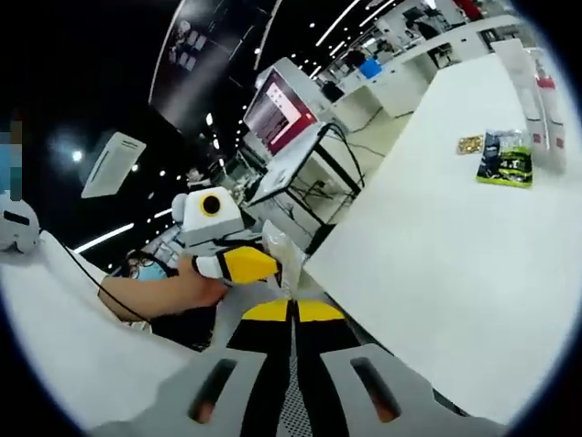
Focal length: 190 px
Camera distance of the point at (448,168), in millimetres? Around 277 millimetres.
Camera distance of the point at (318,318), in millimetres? Around 87 millimetres.
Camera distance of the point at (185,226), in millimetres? Around 199 millimetres.
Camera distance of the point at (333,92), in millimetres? Around 2958 millimetres.
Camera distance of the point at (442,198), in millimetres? Around 258 millimetres.
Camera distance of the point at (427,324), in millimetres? Around 163 millimetres.
